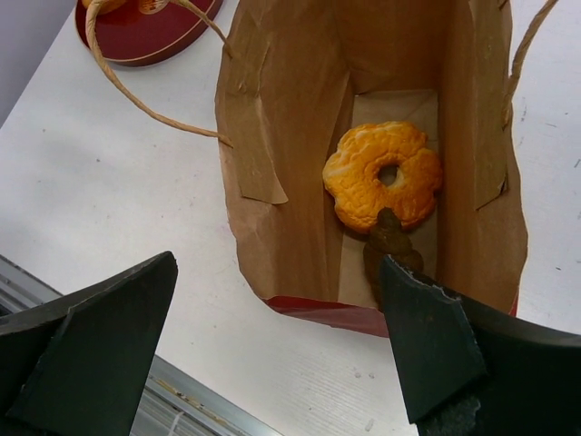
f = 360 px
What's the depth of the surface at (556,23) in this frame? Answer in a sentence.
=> The surface at (556,23) sits about 452 mm away.
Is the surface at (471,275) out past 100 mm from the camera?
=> Yes.
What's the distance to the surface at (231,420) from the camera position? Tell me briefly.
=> Close to 431 mm.
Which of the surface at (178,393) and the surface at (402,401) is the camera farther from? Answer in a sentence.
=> The farther one is the surface at (178,393).
